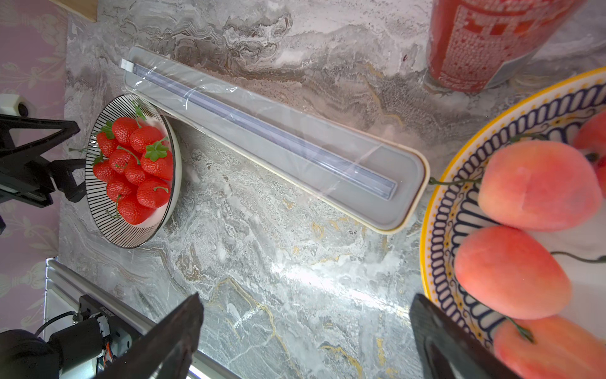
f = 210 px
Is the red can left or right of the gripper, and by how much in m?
right 0.087 m

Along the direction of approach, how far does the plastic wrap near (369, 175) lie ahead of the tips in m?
0.071 m

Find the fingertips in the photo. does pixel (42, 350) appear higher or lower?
lower

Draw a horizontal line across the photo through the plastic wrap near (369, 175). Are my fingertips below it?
yes

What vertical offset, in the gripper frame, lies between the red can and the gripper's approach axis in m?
up 0.102 m

